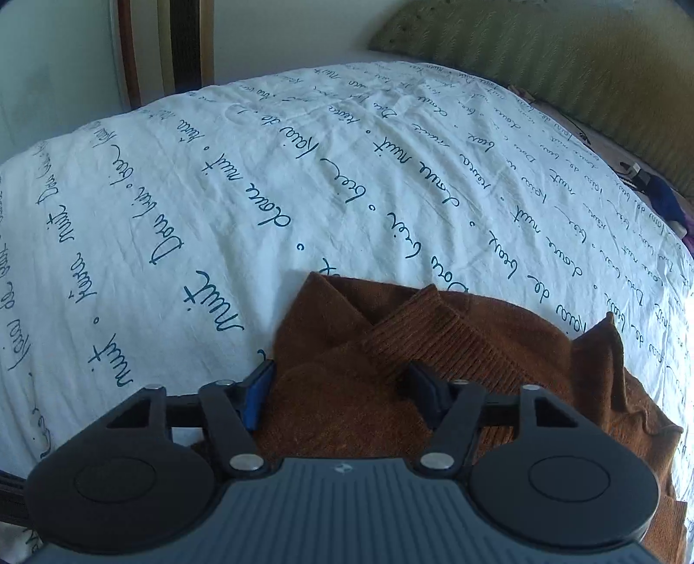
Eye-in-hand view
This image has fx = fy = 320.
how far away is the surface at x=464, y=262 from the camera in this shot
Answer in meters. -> 0.224m
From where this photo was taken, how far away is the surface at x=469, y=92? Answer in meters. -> 0.400m
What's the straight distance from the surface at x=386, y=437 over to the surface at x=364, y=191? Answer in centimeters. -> 17.6cm
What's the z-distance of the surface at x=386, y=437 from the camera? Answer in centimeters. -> 13.7cm
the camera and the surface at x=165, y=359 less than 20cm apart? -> yep
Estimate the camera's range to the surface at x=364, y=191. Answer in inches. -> 9.5in
